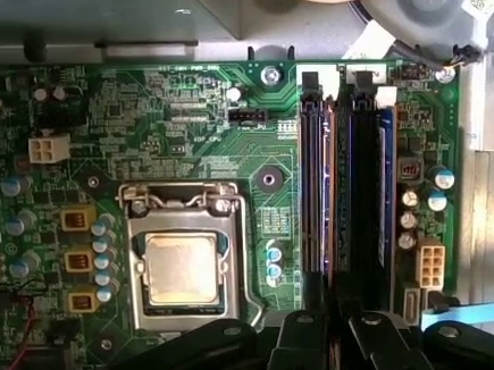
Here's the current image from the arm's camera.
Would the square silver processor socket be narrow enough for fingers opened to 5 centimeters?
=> yes
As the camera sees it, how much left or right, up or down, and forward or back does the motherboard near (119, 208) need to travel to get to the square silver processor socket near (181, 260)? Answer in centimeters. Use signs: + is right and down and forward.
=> [2.6, 2.2, 0.0]
